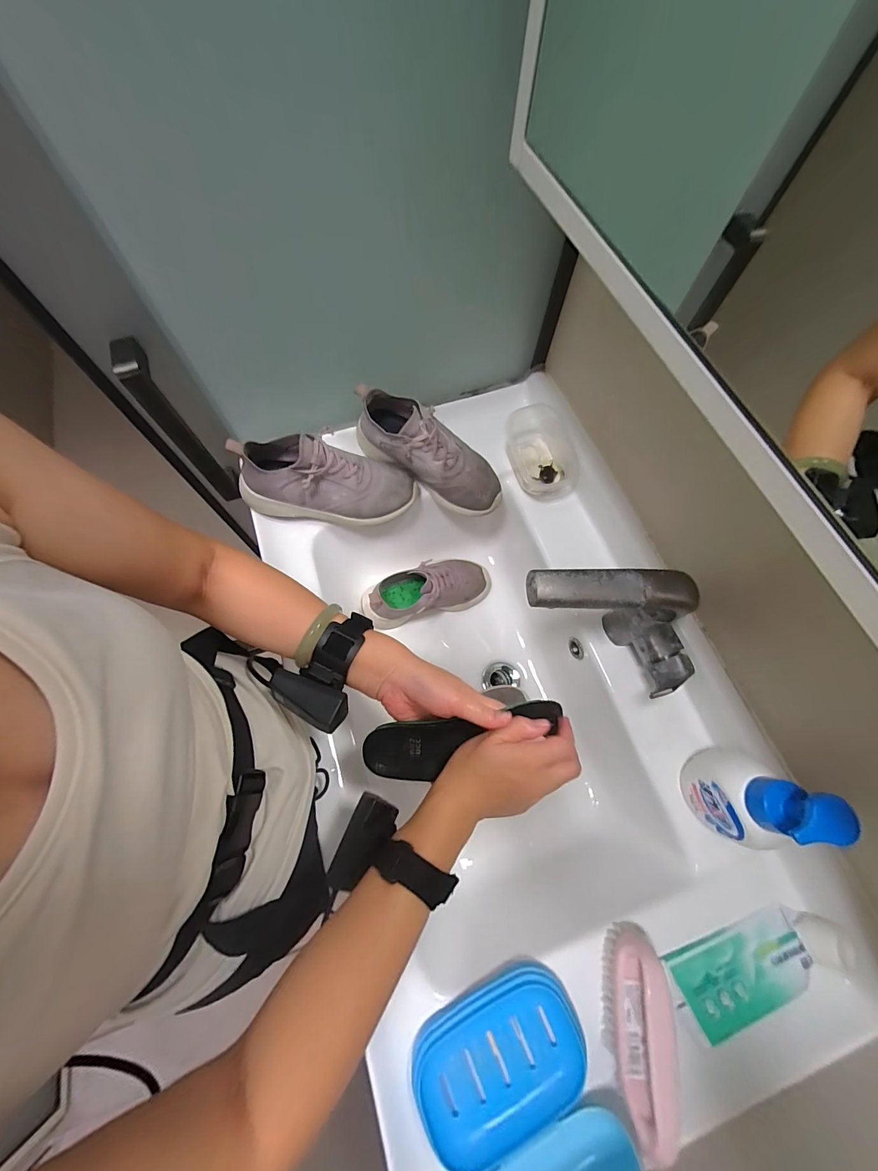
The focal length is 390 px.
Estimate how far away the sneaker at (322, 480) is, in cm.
51.9
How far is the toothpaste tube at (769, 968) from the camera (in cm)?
37.5
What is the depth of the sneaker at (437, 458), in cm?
54.3
